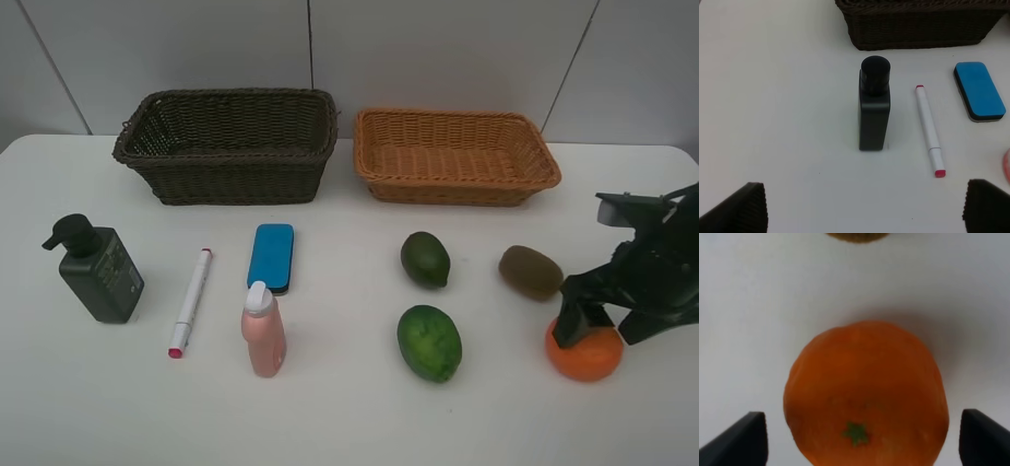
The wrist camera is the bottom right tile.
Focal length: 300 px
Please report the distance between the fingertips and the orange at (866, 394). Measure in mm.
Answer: It measures 13 millimetres.
